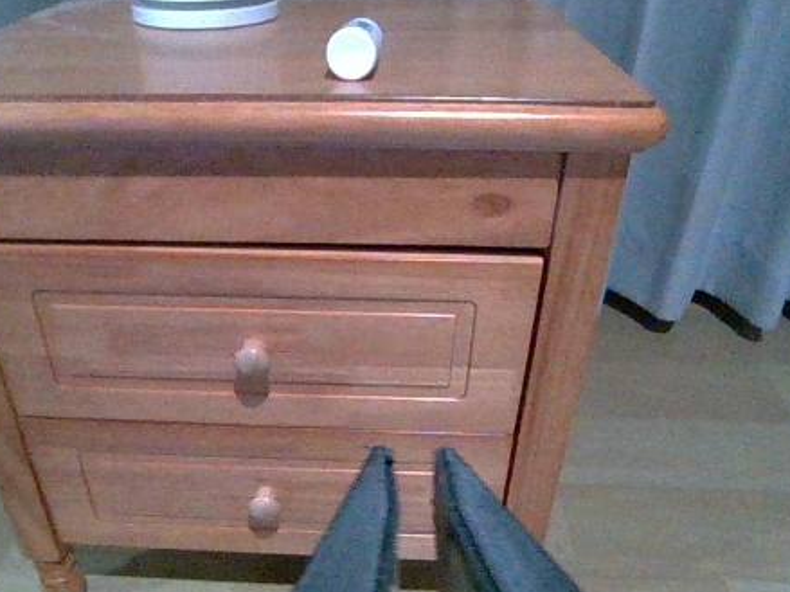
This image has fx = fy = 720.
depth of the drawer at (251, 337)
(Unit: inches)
Depth: 19.1 inches.
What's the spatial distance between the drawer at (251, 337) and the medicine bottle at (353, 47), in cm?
Roughly 19.7 centimetres in a straight line.
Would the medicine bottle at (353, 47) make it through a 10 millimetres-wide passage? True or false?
False
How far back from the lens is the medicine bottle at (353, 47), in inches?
16.3 inches from the camera.
